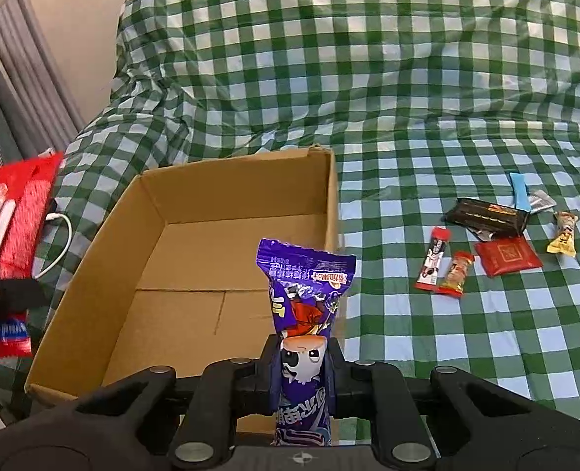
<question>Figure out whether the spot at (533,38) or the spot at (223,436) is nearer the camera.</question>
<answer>spot at (223,436)</answer>
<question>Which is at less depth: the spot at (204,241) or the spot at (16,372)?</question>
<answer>spot at (16,372)</answer>
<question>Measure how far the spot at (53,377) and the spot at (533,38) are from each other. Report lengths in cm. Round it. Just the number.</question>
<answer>92</answer>
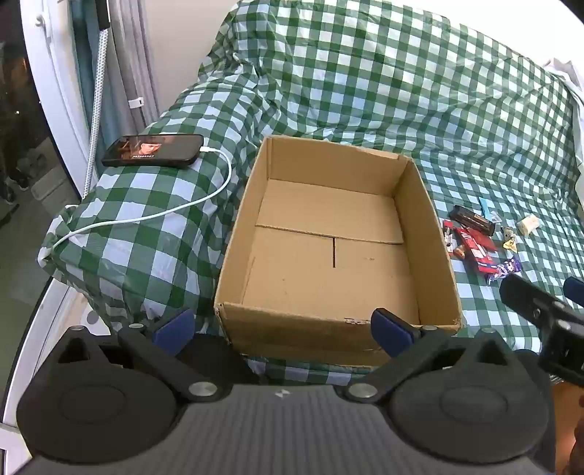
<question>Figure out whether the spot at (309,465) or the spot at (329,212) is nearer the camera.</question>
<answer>spot at (309,465)</answer>
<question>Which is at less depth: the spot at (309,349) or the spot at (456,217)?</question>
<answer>spot at (309,349)</answer>
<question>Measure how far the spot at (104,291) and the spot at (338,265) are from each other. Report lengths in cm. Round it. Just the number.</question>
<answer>34</answer>
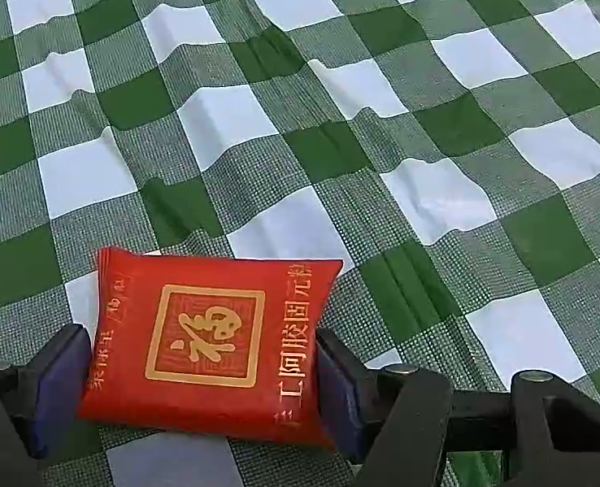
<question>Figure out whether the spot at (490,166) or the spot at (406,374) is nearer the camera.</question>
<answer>spot at (406,374)</answer>
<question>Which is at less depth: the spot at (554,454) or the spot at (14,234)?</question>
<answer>spot at (554,454)</answer>
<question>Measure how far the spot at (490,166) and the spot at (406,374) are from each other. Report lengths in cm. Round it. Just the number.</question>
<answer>13</answer>
